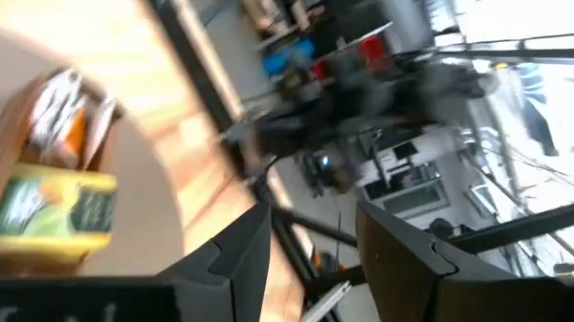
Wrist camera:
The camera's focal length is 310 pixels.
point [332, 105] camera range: 33.6 cm
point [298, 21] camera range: 363.4 cm
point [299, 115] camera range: 34.3 cm
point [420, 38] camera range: 426.7 cm
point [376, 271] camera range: 8.6 cm
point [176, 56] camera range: 59.8 cm
